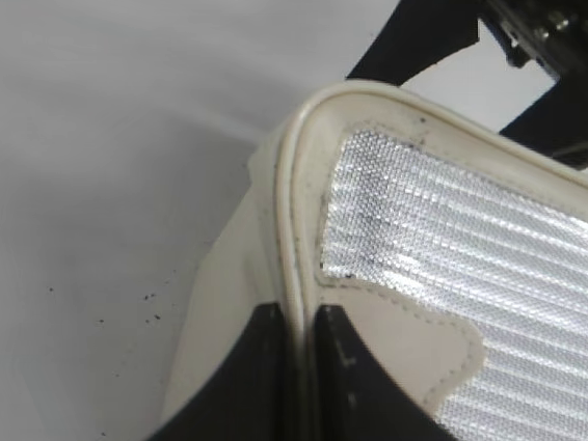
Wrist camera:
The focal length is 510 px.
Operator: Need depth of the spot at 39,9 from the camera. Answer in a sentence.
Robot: Looking through the camera, the spot at 39,9 is about 10.9 inches away.
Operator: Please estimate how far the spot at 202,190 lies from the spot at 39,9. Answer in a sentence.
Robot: The distance of the spot at 202,190 from the spot at 39,9 is about 5.3 inches.
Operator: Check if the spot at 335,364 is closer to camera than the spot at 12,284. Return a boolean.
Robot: True
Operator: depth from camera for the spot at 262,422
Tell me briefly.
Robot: The depth of the spot at 262,422 is 2.9 inches.
